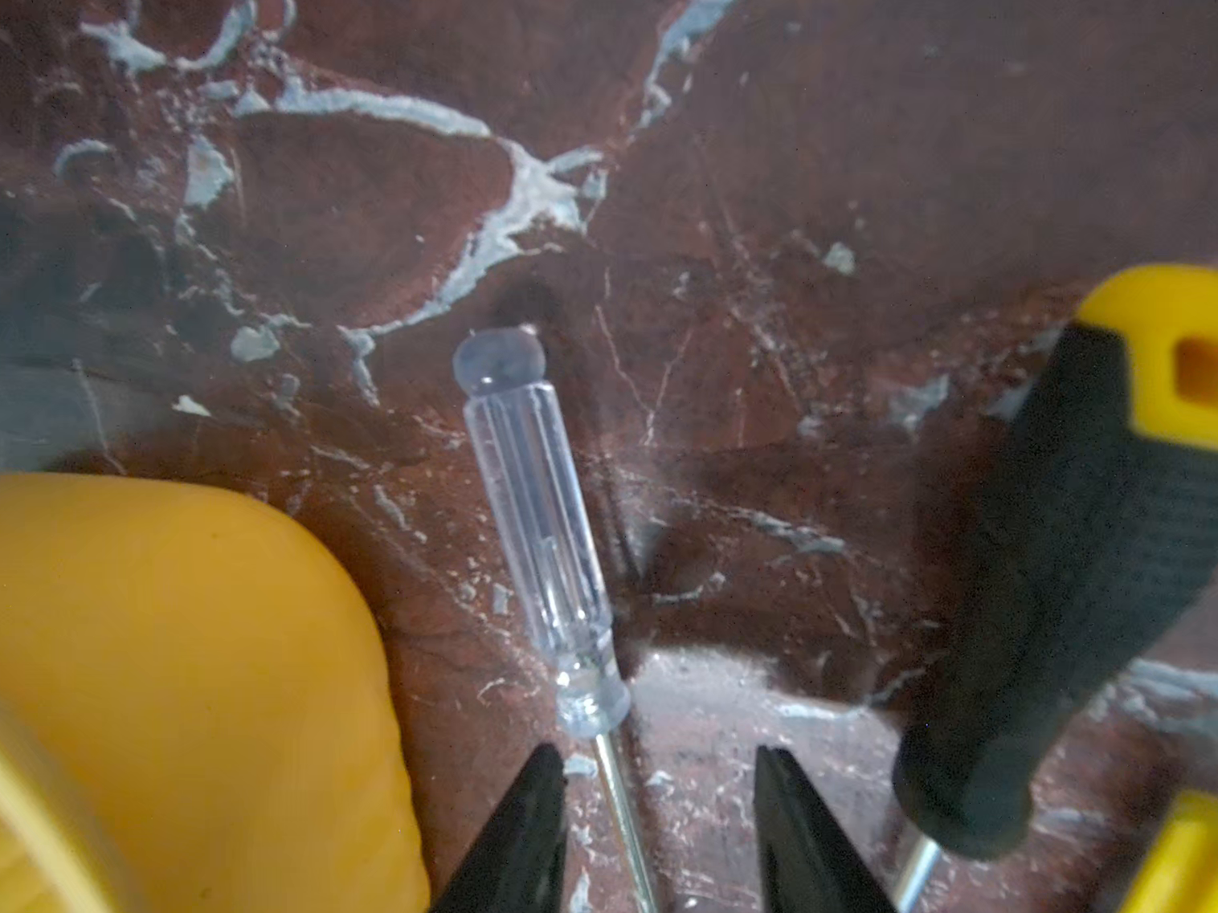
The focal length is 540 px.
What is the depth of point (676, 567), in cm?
10.9
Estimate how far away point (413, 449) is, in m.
0.116
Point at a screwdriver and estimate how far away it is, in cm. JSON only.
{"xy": [1109, 503], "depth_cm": 6.7}
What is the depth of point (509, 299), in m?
0.102
